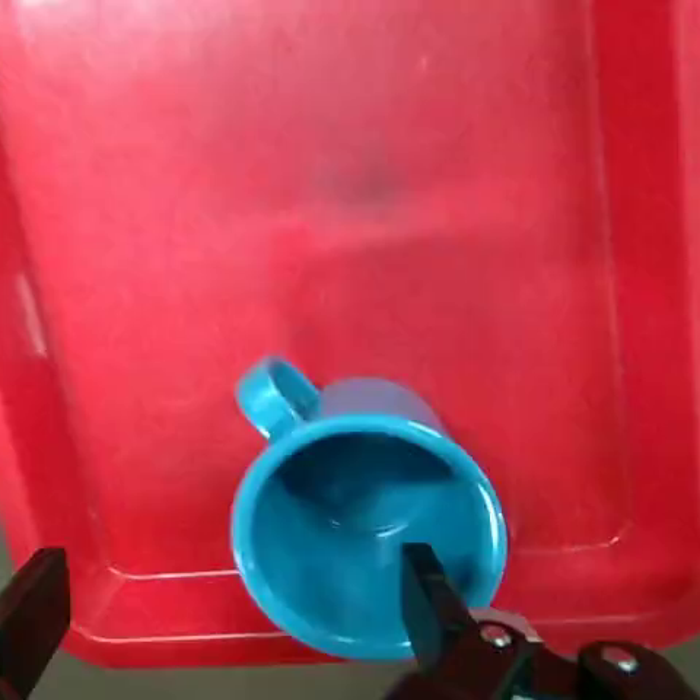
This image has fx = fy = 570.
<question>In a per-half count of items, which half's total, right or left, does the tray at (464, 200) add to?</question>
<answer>right</answer>
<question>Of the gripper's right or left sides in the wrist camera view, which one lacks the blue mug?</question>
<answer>left</answer>
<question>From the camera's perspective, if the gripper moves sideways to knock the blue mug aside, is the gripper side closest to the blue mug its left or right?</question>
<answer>right</answer>
